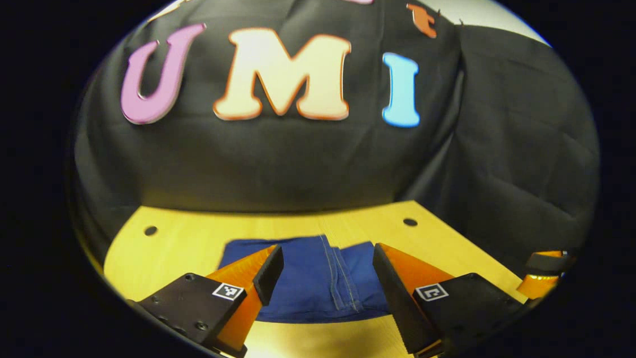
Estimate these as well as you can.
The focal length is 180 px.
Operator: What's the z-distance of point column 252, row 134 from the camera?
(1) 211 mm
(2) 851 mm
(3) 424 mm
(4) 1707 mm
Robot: 3
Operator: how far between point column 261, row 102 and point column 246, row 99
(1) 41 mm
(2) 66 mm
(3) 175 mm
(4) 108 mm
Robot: 1
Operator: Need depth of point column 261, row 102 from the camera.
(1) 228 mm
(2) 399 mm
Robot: 2
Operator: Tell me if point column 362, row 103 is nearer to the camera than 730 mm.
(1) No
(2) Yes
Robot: 2
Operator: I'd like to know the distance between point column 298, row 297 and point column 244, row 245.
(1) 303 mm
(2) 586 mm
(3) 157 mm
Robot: 3
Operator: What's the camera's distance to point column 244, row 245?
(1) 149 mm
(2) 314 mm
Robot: 2
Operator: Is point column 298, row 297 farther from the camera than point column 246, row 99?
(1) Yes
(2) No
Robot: 2
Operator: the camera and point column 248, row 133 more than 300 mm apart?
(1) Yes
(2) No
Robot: 1
